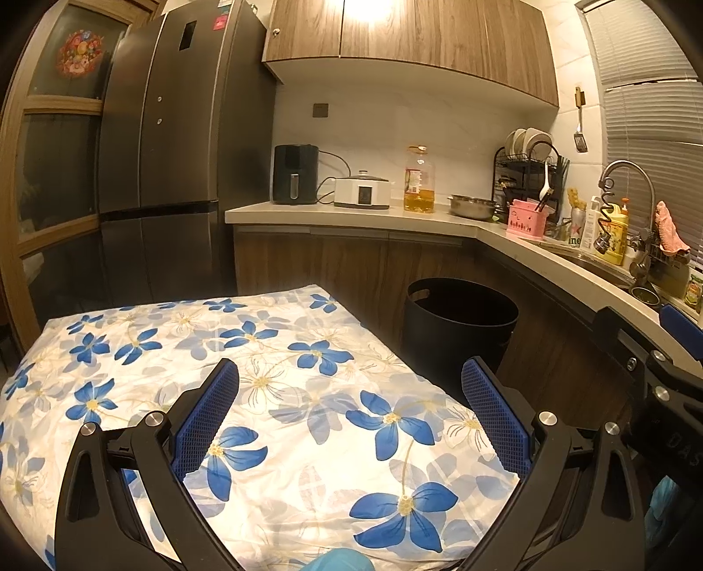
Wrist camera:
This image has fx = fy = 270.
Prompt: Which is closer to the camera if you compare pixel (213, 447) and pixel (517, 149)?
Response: Pixel (213, 447).

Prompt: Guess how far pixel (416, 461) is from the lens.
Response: 0.237 m.

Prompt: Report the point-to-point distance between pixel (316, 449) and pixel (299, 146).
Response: 1.252 m.

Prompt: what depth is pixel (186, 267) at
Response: 0.902 m.

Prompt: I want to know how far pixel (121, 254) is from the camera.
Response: 0.891 m.

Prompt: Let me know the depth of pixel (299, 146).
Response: 1.153 m.

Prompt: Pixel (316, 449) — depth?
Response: 0.247 m.

